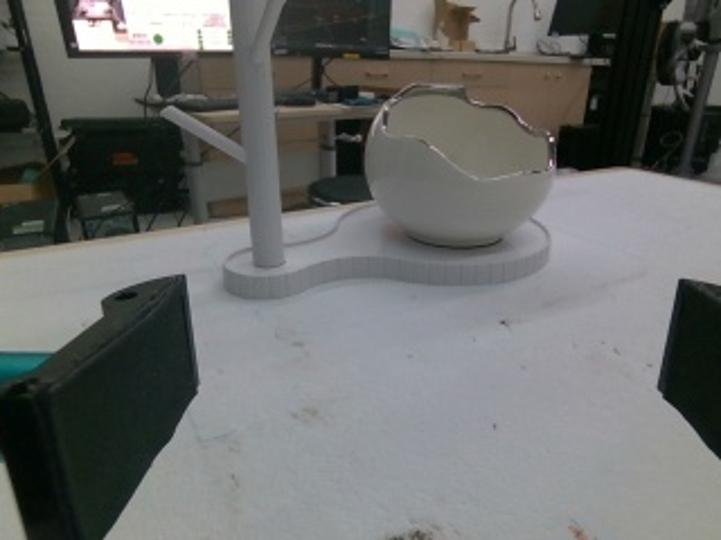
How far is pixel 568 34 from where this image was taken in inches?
99.96

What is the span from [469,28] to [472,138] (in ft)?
9.217

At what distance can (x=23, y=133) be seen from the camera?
2.550m

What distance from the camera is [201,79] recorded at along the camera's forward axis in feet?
7.845

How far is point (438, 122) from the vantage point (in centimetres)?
38.1

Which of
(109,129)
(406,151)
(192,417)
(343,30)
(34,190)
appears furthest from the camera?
(109,129)

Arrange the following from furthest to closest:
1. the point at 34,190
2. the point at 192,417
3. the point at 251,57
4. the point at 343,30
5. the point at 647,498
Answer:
the point at 34,190 → the point at 343,30 → the point at 251,57 → the point at 192,417 → the point at 647,498

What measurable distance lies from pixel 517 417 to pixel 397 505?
68 millimetres

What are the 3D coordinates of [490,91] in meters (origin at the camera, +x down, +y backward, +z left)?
(-0.925, -2.498, -0.671)

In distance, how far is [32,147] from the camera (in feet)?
8.493

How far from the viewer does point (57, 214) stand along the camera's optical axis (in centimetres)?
149.3

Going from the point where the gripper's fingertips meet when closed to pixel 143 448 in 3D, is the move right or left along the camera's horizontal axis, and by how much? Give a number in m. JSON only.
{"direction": "left", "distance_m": 0.045}

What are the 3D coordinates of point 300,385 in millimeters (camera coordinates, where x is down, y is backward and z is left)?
(52, -222, 27)

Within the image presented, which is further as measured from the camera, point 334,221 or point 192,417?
point 334,221

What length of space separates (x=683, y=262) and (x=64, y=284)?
0.440m

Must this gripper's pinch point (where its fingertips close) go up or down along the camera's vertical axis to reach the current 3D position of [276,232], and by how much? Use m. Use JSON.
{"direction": "up", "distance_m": 0.031}

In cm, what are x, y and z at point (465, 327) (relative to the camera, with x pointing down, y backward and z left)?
(3.2, -27.1, -5.8)

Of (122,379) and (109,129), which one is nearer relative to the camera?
(122,379)

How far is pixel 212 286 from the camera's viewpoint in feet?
1.050

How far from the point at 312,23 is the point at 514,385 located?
1636mm

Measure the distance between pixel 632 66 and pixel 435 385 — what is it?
215.8cm

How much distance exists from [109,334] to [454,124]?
359 millimetres

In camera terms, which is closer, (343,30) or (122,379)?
(122,379)

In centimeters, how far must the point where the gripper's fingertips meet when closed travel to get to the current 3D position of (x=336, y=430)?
10.2

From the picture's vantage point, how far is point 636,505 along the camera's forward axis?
15.9 centimetres

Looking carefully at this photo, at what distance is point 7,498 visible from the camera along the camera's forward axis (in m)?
0.166

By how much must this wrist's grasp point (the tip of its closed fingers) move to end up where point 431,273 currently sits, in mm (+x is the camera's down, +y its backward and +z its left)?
(-5, -208, -33)
